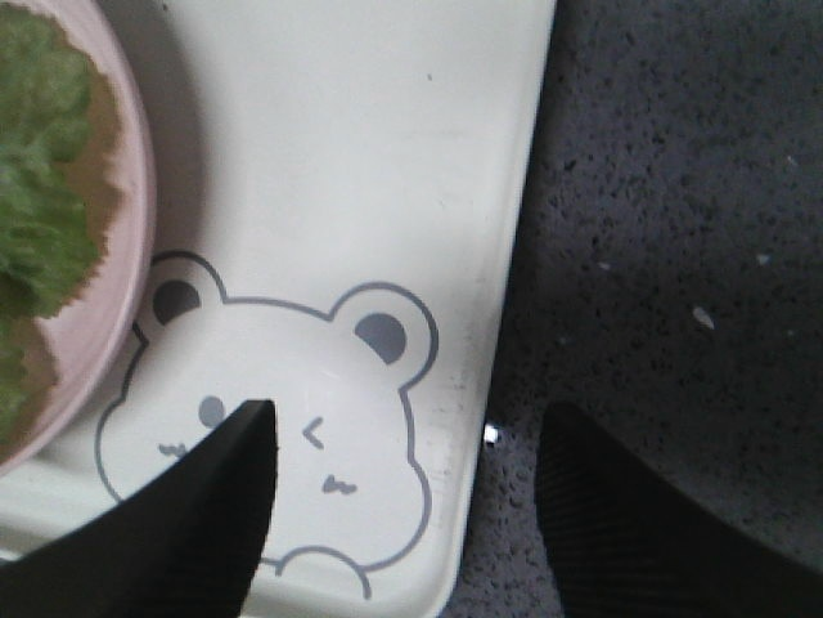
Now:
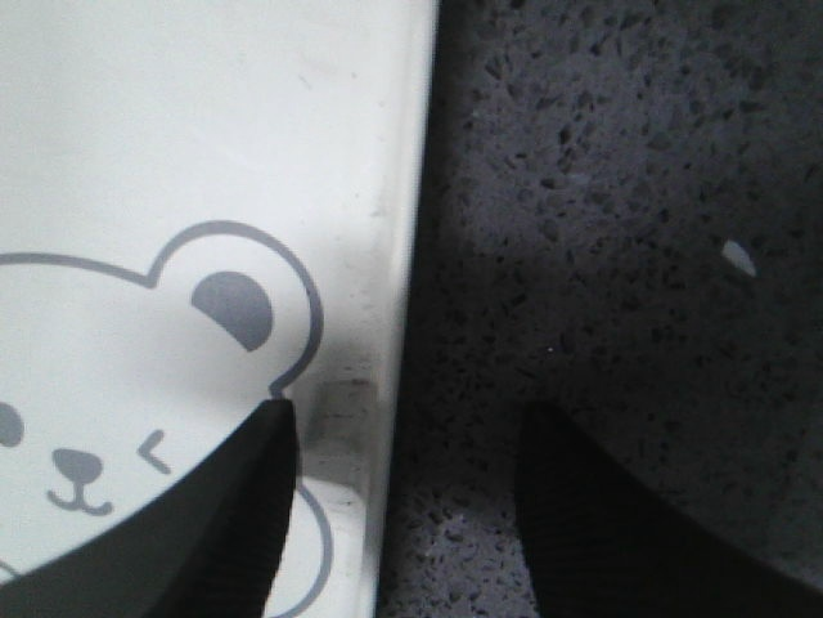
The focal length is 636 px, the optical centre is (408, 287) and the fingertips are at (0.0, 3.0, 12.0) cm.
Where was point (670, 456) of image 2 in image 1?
[665, 446]
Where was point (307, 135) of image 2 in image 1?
[440, 234]
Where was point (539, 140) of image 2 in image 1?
[580, 243]
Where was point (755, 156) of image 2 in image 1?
[709, 257]
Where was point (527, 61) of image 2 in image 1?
[573, 198]
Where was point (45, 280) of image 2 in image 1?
[260, 314]
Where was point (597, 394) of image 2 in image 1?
[615, 403]
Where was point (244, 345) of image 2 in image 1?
[384, 361]
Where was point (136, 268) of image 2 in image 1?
[322, 309]
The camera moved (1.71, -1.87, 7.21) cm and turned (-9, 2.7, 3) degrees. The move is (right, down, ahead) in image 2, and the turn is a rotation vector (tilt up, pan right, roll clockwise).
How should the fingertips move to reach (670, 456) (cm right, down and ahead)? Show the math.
Same point in image 1: (665, 446)
Lens distortion: small
Corrected for the turn = (665, 446) rotated by (9, -2.7, -3) degrees = (630, 329)
Parallax in y = 329 - 456 = -127 px
Pixels from centre = 329 - 287 = 42 px
Depth = (focal length * move down - pixels from centre * move ahead) / parallax = (636 * (-1.87) - 42 * 7.21) / (-127) = (-1189.32 - 302.82) / (-127) = -1492.14 / (-127) = 11.7 cm
Right of the camera = (x - centre x) * depth / focal length = (670 - 408) * 11.7 / 636 = 4.8 cm
Down from the camera = (y - centre y) * depth / focal length = (456 - 287) * 11.7 / 636 = 3.1 cm
From the fingertips = (right, down, depth) - fingertips = (4.8, 3.1, 11.7) - (0.0, 3.0, 12.0) = (4.8, 0.1, -0.3) cm
Between the fingers? maybe
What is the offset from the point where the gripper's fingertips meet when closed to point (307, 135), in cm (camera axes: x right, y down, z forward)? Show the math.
Same point in image 1: (440, 234)
Lens distortion: small
Corrected for the turn = (440, 234) rotated by (9, -2.7, -3) degrees = (405, 130)
Parallax in x = 405 - 307 = 98 px
Pixels from centre = 405 - 408 = -3 px
Depth = (focal length * move right - pixels from centre * move ahead) / parallax = (636 * 1.71 - (-3) * 7.21) / 98 = (1087.56 - (-21.63)) / 98 = 1109.19 / 98 = 11.3 cm
Right of the camera = (x - centre x) * depth / focal length = (307 - 408) * 11.3 / 636 = -1.8 cm
Down from the camera = (y - centre y) * depth / focal length = (135 - 287) * 11.3 / 636 = -2.7 cm
From the fingertips = (right, down, depth) - fingertips = (-1.8, -2.7, 11.3) - (0.0, 3.0, 12.0) = (-1.8, -5.7, -0.7) cm
Between the fingers? no
